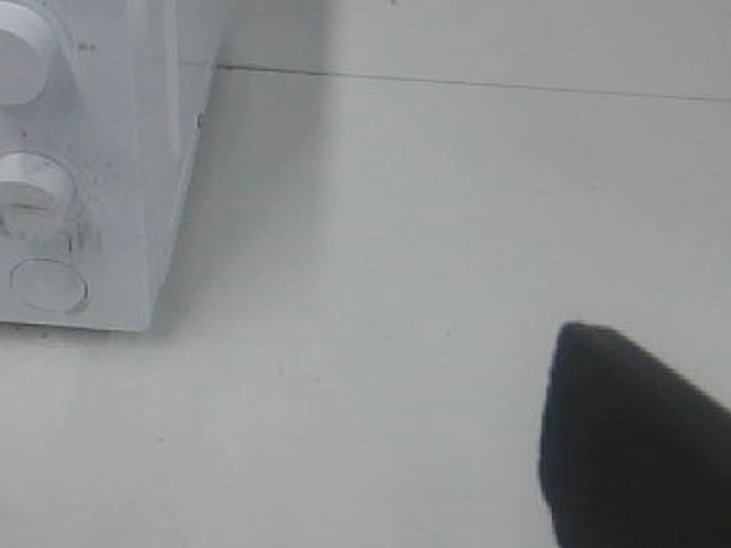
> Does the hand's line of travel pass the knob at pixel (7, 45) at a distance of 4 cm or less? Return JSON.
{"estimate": false}
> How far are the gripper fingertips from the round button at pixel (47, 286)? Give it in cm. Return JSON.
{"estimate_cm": 36.6}
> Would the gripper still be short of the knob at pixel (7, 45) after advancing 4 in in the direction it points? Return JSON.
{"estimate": true}
